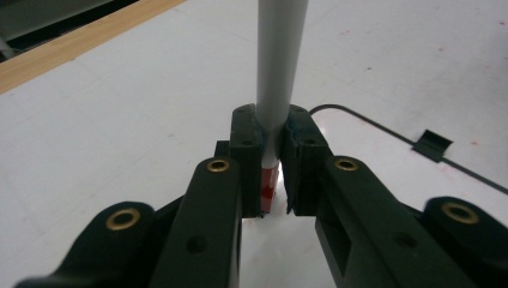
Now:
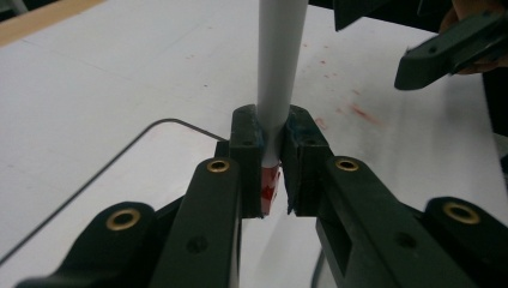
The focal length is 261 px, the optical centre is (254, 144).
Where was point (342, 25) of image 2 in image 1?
moved
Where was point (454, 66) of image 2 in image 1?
moved
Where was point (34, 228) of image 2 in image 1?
hidden
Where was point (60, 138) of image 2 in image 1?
[214, 112]
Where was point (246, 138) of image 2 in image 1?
on the gripper
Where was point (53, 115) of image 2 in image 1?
[205, 86]
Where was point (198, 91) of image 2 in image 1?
[360, 74]
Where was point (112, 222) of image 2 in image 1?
on the gripper
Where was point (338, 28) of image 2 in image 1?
out of view
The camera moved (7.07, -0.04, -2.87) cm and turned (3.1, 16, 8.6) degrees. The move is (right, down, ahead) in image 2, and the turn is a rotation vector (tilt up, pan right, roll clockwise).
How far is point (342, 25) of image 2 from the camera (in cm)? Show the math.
Same point in image 1: it moved, so can't triangulate
Depth: about 16.1 cm
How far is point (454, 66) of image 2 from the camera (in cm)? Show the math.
Same point in image 1: it moved, so can't triangulate
Depth: about 12.8 cm
